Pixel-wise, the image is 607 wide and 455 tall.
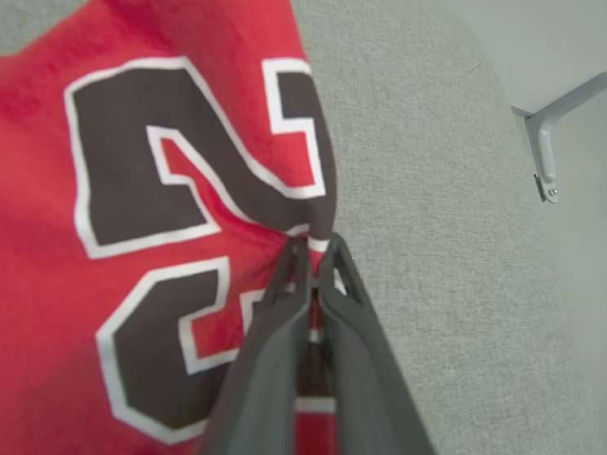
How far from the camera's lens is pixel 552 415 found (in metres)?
0.221

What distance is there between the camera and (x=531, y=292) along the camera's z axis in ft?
0.796

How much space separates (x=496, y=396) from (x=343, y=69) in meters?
0.189

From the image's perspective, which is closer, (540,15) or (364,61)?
(364,61)

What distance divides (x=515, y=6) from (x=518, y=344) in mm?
586

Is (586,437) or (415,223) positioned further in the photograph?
(586,437)

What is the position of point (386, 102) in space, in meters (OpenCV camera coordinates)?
(0.048, -0.072, 0.229)

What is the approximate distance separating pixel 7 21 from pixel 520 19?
702 millimetres

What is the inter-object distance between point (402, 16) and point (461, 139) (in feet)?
0.325

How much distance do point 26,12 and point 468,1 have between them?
622 mm

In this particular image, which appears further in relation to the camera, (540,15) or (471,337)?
(540,15)

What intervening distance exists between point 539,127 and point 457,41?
2.141 feet

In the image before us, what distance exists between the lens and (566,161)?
1.045 m

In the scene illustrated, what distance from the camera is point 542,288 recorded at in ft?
0.821

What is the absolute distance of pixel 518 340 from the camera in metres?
0.224

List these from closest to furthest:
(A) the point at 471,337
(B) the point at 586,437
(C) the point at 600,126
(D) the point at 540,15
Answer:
(A) the point at 471,337
(B) the point at 586,437
(D) the point at 540,15
(C) the point at 600,126

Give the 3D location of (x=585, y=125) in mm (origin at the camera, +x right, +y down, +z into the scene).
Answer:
(824, -298, 1155)

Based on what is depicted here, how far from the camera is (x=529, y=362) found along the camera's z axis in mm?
223

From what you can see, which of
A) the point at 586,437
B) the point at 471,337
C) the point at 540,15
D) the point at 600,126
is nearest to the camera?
the point at 471,337

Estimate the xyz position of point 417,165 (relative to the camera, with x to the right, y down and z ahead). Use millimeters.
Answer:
(64, -35, 224)

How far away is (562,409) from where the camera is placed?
22.7cm

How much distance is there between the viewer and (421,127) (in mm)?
237

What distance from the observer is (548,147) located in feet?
2.719
